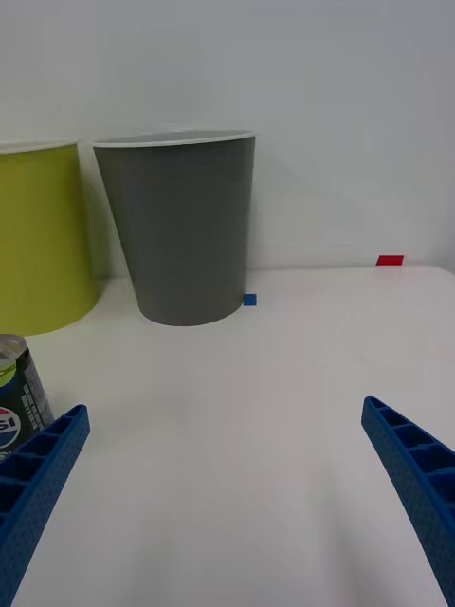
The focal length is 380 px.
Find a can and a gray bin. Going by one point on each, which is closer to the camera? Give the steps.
Can: at (24, 405), depth ≈ 28.2 cm
Gray bin: at (182, 220), depth ≈ 41.7 cm
Depths: 28.2 < 41.7
Answer: can
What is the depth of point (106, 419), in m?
0.349
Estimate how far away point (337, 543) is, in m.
0.237
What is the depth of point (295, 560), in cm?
23.0
